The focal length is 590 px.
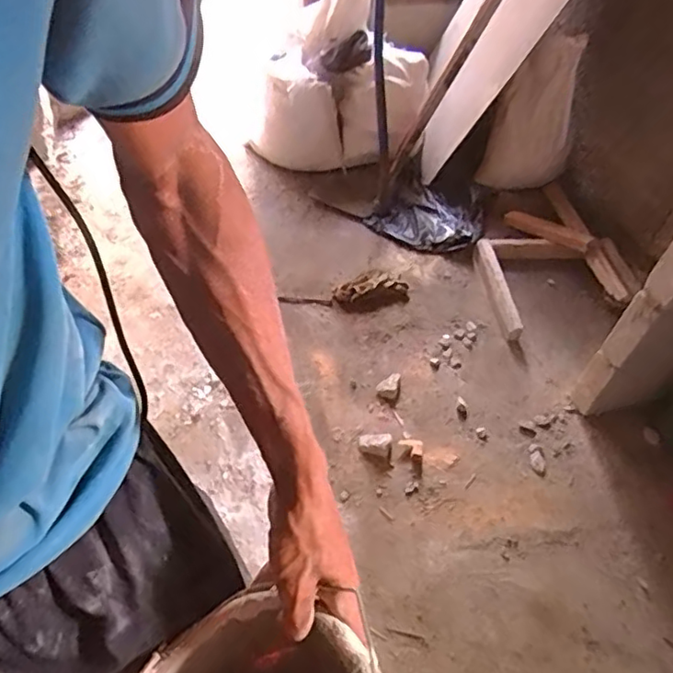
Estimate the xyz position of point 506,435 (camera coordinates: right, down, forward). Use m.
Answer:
(0.446, 0.260, 1.560)

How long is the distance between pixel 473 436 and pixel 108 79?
4.616ft

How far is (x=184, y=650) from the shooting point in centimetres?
47.9

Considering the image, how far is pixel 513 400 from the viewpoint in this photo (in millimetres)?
1616

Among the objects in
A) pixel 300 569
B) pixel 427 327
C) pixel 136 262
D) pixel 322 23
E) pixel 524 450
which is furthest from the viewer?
pixel 322 23

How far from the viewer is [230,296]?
0.392 m

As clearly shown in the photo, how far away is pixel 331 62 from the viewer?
7.608 feet

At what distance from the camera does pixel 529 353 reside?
68.45 inches

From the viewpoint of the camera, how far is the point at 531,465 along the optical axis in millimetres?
1507

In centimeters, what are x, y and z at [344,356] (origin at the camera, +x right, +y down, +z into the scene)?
(2.3, 5.8, 173.1)

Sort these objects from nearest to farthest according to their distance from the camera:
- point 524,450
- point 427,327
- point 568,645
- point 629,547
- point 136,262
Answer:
point 568,645 < point 629,547 < point 524,450 < point 427,327 < point 136,262

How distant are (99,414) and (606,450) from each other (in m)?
1.452

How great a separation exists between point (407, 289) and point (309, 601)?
1.497 m

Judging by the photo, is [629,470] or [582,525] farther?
[629,470]

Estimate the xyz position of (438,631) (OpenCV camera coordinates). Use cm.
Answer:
(20.8, 60.2, 121.2)

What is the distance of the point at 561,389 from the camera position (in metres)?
1.666

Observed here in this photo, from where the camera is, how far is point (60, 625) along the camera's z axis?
0.442 m

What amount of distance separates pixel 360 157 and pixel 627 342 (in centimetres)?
126.2

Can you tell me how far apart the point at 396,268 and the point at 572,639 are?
1.196 m

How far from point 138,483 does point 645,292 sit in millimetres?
1197

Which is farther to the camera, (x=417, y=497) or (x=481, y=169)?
(x=481, y=169)

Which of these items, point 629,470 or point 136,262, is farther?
point 136,262

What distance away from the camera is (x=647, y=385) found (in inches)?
62.67
